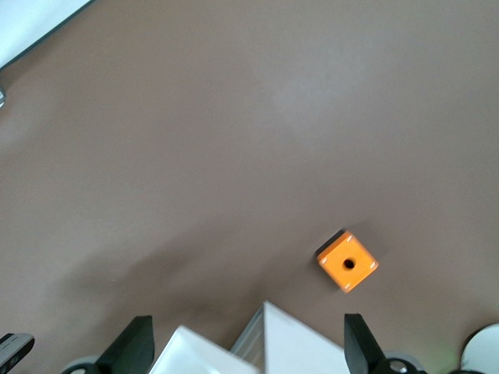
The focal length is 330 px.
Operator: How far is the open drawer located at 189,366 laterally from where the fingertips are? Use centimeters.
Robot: 9.4 centimeters left
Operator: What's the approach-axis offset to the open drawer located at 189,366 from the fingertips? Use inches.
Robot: 9.5 inches
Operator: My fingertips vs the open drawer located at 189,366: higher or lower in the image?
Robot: higher
